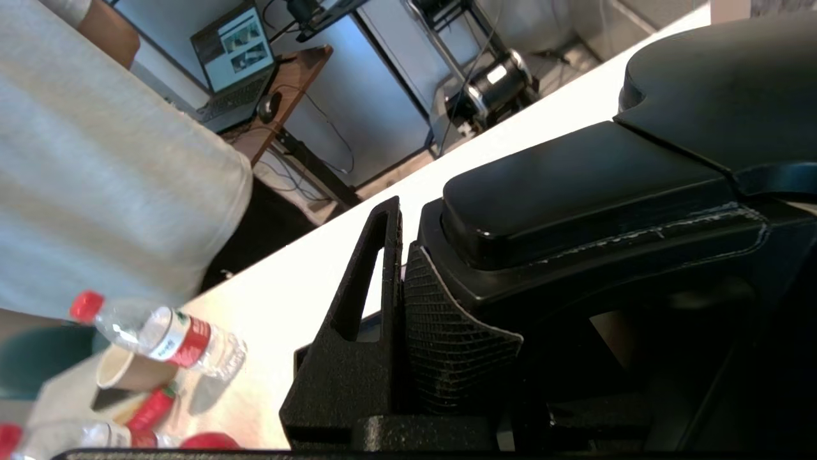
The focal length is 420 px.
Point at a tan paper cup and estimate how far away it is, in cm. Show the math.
Position in the image: (129, 371)
Edge pixels: (98, 363), (162, 384)
Size in pixels = sqrt((162 - 98)^2 + (384 - 363)^2) = 67 px
Physical size ≈ 9.7 cm
Depth = focal length * physical size / size in pixels = 420 * 9.7 / 67 = 60.8 cm
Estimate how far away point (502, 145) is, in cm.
52.3
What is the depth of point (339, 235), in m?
0.601
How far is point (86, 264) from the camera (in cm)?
65.1
